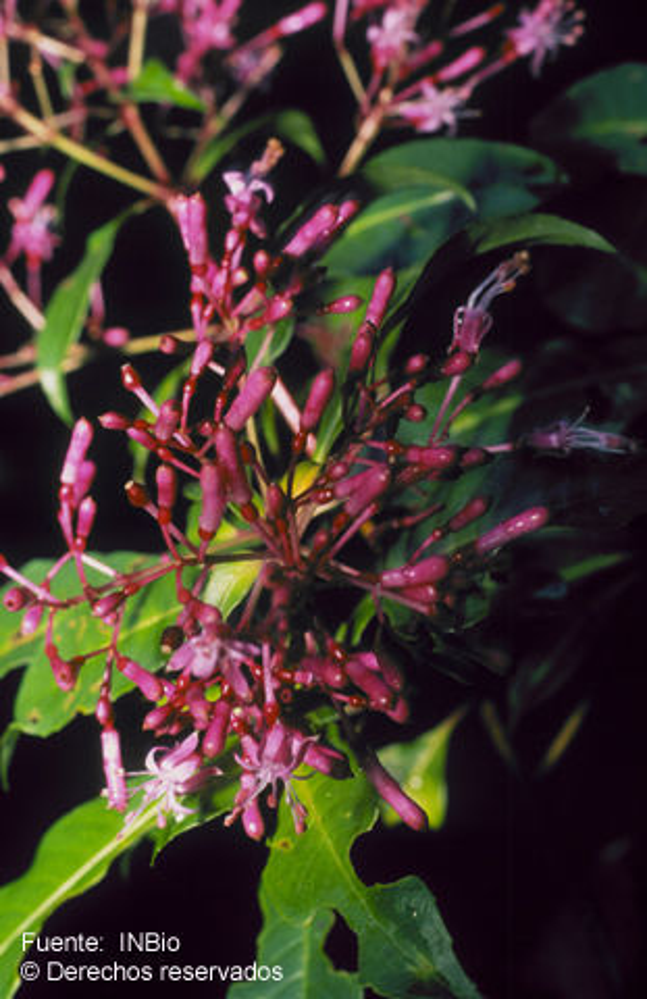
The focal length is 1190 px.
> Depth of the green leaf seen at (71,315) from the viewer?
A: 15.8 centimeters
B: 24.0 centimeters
A
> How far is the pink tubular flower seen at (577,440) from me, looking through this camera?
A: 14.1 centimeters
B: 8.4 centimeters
A
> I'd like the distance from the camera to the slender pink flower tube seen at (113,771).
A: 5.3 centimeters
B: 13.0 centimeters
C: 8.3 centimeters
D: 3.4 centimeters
B
